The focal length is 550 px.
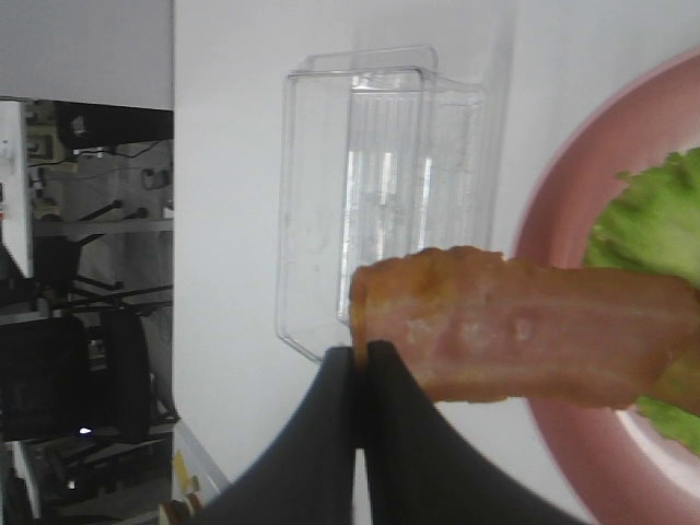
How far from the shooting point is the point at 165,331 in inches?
111.78

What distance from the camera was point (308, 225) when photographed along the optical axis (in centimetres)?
41.5

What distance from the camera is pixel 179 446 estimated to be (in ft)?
4.69

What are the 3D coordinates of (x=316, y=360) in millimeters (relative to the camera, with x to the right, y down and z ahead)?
(-21, 76, 351)

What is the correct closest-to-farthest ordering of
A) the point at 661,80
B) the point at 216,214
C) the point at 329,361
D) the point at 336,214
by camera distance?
the point at 329,361 < the point at 661,80 < the point at 336,214 < the point at 216,214

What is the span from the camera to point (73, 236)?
2.60m

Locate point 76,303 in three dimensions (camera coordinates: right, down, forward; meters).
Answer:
(-1.144, 0.258, 2.305)

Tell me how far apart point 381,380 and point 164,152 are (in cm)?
271.1

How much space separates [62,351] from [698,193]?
2297mm

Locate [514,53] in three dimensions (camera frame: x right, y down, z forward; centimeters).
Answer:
(8.4, -9.6, 28.0)

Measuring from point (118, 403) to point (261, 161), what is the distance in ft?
5.94

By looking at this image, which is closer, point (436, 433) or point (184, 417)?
point (436, 433)

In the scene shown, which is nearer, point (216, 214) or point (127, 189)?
point (216, 214)

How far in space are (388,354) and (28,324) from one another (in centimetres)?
226.3

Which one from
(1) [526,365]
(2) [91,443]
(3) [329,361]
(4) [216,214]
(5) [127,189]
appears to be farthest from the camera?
(5) [127,189]

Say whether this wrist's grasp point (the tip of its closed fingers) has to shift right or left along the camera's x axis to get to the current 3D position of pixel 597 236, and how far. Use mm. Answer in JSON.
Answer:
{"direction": "right", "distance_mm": 99}

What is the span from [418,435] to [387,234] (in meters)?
0.29

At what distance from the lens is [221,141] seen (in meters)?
0.56

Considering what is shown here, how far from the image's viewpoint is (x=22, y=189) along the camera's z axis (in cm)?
179.6

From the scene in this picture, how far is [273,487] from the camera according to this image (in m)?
0.07

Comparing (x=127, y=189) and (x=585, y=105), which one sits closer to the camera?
(x=585, y=105)

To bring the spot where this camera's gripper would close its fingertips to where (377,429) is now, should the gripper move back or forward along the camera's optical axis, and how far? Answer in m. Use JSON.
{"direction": "back", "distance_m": 0.030}

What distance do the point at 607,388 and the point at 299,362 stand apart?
33.8 cm

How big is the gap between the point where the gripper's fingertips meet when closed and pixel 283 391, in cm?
39.1

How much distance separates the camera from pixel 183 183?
0.65m

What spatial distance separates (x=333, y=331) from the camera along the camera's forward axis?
0.41 metres

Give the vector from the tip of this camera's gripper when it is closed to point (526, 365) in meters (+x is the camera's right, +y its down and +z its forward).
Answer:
(0.048, 0.003, 0.030)
